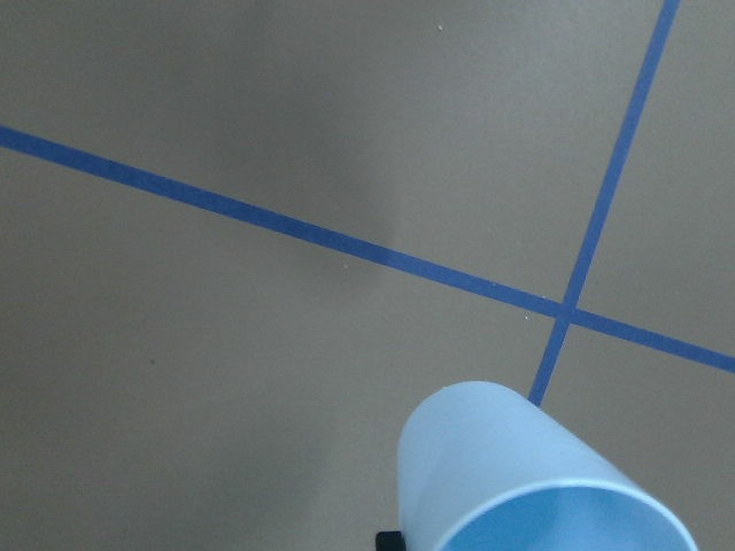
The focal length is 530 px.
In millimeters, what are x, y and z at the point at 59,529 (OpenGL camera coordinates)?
(-174, -142, -299)

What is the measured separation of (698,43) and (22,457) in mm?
461

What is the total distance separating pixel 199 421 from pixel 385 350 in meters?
0.11

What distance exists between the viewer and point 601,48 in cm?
31.3

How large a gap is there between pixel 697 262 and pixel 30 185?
395 millimetres

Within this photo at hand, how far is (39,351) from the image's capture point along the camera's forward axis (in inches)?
11.18

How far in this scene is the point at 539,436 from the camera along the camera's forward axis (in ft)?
0.51

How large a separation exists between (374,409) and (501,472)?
190mm

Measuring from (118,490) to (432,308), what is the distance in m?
0.21

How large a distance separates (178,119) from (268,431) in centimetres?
18.0

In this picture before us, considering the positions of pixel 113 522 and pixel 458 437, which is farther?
pixel 113 522

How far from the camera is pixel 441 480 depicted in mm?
145

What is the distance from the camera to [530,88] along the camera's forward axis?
310 mm

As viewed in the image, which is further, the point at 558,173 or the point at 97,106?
the point at 558,173

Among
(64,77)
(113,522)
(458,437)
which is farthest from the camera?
(113,522)

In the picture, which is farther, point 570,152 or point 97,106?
point 570,152

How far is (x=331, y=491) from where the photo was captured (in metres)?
0.32

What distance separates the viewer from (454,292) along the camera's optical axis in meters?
0.32

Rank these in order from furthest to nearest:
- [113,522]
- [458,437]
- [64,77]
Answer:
[113,522] > [64,77] > [458,437]

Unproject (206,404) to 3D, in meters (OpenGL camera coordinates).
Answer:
(-0.092, -0.072, -0.303)

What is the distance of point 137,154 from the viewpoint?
0.28m

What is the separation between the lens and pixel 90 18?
26.6 centimetres

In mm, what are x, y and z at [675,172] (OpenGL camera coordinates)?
(193, 66, -333)
